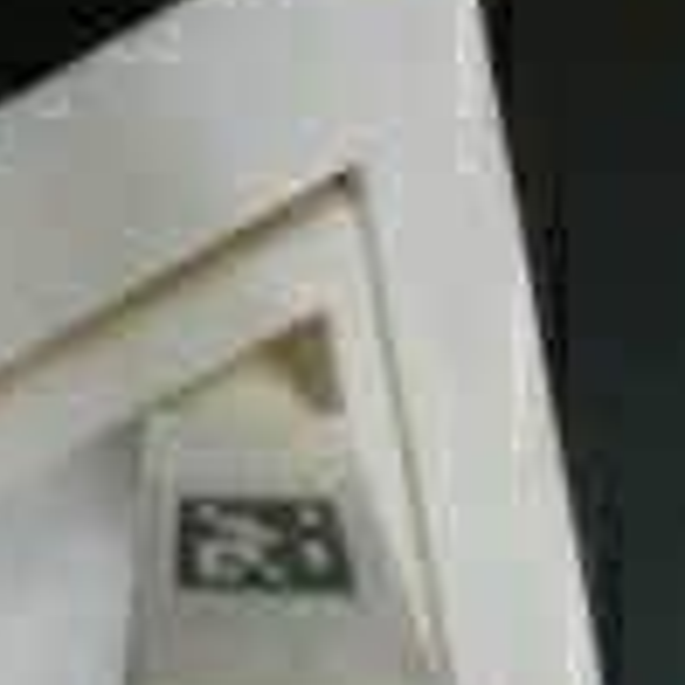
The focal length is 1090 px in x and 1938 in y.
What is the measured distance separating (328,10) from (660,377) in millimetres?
75

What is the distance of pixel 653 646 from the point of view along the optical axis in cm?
20.2

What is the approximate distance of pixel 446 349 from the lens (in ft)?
0.535

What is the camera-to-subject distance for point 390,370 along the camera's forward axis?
16.3 cm

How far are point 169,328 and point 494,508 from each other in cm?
5.0

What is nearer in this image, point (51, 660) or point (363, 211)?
point (363, 211)

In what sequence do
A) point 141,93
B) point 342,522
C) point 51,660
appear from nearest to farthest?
point 342,522
point 141,93
point 51,660

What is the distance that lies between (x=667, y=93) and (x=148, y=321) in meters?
0.092

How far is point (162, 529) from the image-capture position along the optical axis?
12.8cm

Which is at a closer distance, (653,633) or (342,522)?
(342,522)

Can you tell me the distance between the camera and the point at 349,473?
0.145 meters

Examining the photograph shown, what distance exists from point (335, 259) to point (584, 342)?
0.056m

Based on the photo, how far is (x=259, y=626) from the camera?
112 millimetres

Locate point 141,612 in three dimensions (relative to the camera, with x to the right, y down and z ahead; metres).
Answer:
(-0.021, 0.016, 0.113)

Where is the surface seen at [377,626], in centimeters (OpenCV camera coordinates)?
(0.3, 1.6, 11.5)

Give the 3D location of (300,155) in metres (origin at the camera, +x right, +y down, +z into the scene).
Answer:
(-0.006, -0.015, 0.158)

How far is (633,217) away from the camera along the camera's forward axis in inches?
7.65

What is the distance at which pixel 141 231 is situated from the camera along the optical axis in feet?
0.513

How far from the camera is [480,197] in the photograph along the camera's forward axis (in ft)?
0.529

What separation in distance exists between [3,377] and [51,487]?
0.027 meters

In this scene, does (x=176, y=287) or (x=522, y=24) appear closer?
(x=176, y=287)

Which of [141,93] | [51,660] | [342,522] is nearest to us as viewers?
[342,522]
